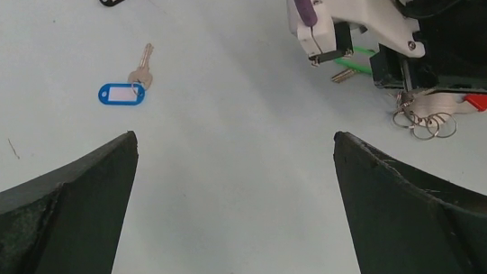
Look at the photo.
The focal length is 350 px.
[request] How far laterally do the gripper fingers have to travel to be aligned with the silver key at 139,76? (in inches)
[reply] 3.8 inches to the left
[request] After a 3 inches push forward along its pointing axis, is the end effector still shy of the blue tag at 113,94?
[reply] yes
[request] From the wrist camera view, is the blue tag at 113,94 on the gripper's left side?
[reply] yes
[request] Measured only along the gripper's pointing direction, how far away from the fingertips is the silver key at 139,76? (in inches)
[reply] 6.4 inches
